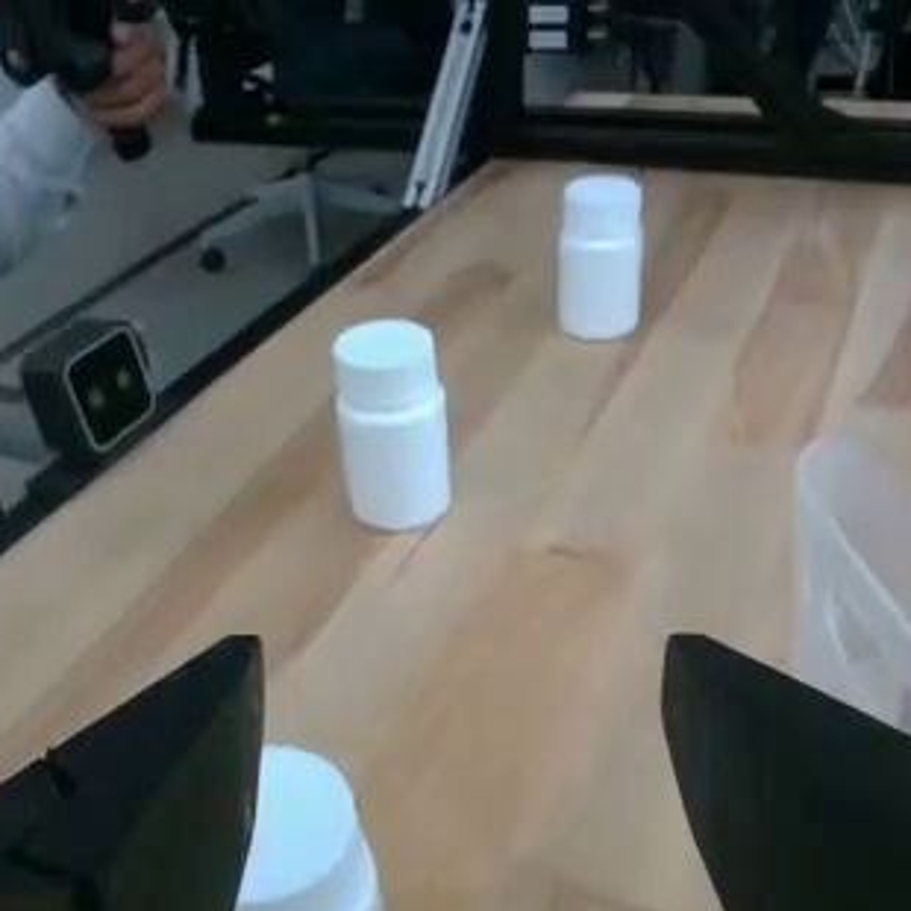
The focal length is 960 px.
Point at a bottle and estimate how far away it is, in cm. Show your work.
Pixel: (389, 398)
Endpoints: (385, 320), (399, 529)
Apparent span = √((399 - 385)² + (529 - 320)²) = 209 px
Actual span ≈ 7.8 cm
Depth = focal length × actual span / apparent span = 960 × 7.8 / 209 = 35.8 cm
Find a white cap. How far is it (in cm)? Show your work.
Pixel: (598, 195)
Endpoints: (565, 207), (642, 207)
Apparent span = 642 - 565 = 77 px
Actual span ≈ 3.5 cm
Depth = focal length × actual span / apparent span = 960 × 3.5 / 77 = 43.6 cm
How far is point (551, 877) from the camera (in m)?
0.250
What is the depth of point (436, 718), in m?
0.296
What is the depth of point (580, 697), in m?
0.297
